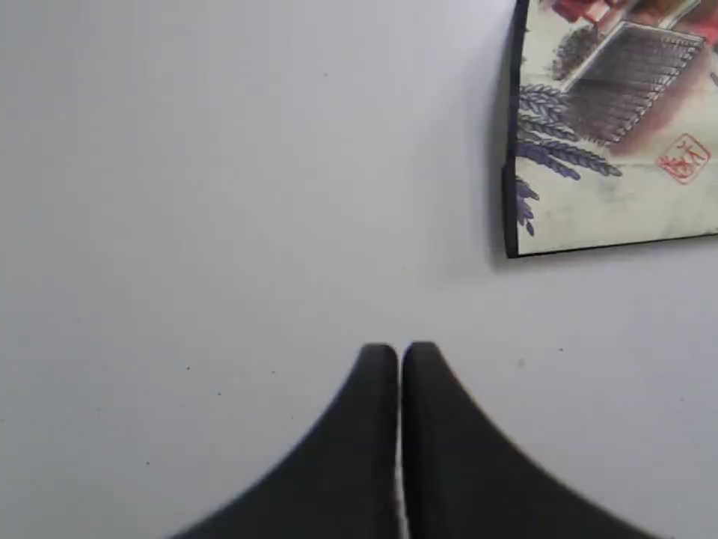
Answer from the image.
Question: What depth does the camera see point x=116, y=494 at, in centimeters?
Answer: 25.0

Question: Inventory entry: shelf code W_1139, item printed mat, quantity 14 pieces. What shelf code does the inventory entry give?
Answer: The shelf code is W_1139.

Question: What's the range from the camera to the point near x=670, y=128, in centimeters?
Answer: 22.1

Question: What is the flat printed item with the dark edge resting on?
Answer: It is resting on a plain, pale surface.

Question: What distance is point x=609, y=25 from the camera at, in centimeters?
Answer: 22.4

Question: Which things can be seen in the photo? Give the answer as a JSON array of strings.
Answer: ["pale surface", "flat printed item with a dark edge", "dark gripper fingers"]

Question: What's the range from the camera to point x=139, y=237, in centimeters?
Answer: 23.9

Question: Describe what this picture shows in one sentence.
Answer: Two dark gripper fingers reach in over a mostly bare, pale surface, with a dark-edged item printed with purple sprigs and a red seal-like mark partly in view at the upper right.

